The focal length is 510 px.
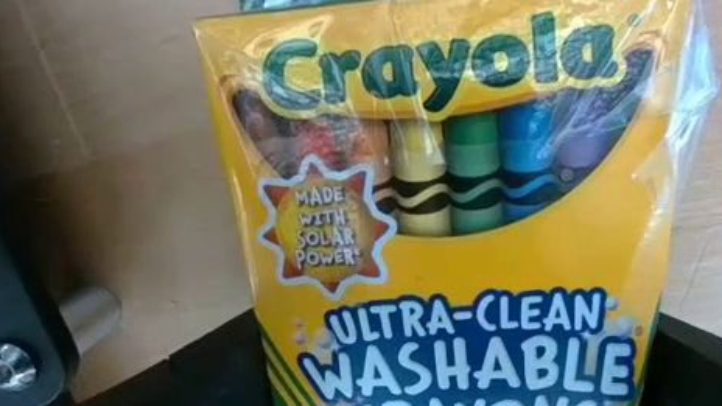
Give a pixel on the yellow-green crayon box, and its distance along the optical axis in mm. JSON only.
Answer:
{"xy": [459, 262], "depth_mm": 75}

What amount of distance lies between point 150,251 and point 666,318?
104mm

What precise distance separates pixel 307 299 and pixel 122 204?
2.18 inches

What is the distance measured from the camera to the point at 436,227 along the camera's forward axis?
0.074m

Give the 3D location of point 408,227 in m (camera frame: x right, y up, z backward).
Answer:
(0.007, -0.004, -0.075)

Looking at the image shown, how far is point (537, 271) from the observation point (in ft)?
0.241

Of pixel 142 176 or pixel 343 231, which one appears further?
pixel 142 176

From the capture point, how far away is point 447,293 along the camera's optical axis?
75 millimetres

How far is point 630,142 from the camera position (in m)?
0.070

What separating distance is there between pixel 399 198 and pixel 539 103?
24 millimetres

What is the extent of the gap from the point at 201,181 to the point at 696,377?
0.096m

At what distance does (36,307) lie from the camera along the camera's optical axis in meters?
0.087

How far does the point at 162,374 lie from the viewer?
0.231 ft

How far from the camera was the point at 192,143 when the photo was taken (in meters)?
0.106

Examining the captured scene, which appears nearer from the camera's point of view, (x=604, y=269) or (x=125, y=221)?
(x=604, y=269)

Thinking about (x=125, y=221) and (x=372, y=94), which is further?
(x=125, y=221)

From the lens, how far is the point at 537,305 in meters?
0.074

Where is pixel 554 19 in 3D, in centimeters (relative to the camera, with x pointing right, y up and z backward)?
(2.6, 2.5, -6.8)
